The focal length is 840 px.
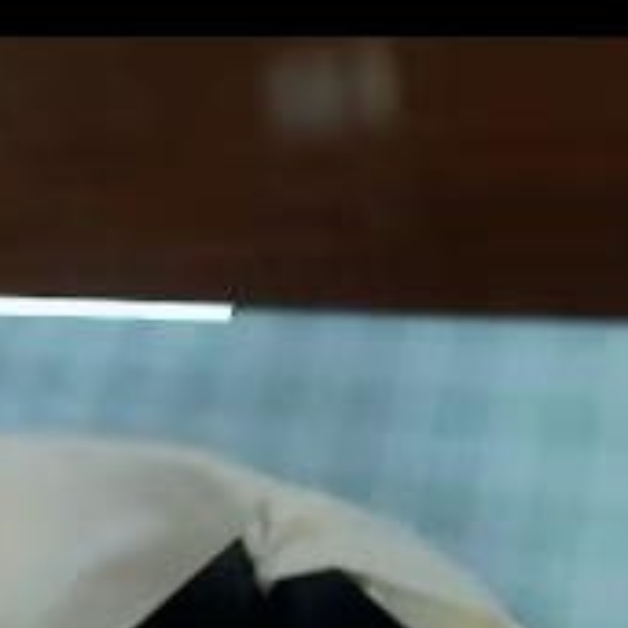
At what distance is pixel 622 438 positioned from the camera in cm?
60.1

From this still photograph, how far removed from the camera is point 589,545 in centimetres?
57.5

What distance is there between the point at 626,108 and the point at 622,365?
0.192 metres

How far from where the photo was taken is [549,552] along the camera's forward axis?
1.901 feet

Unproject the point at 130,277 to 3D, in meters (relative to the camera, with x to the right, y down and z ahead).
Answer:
(-0.155, -0.031, 0.709)

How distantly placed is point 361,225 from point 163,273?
17.5 cm

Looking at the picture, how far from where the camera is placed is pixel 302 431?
0.668 metres

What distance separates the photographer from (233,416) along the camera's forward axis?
0.690m

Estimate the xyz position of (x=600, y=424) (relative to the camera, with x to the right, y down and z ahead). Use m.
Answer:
(0.203, 0.079, 0.609)

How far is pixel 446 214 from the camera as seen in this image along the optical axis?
2.012 feet

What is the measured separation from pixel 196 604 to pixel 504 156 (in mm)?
470

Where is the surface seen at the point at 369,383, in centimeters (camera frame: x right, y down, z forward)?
(4.4, 5.6, 67.2)

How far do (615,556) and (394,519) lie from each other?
0.490ft

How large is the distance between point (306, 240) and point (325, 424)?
14.5 centimetres

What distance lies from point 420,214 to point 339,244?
0.070m

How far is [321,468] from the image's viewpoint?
25.55 inches

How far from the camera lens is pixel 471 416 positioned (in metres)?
0.637

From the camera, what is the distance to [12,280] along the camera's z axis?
736mm
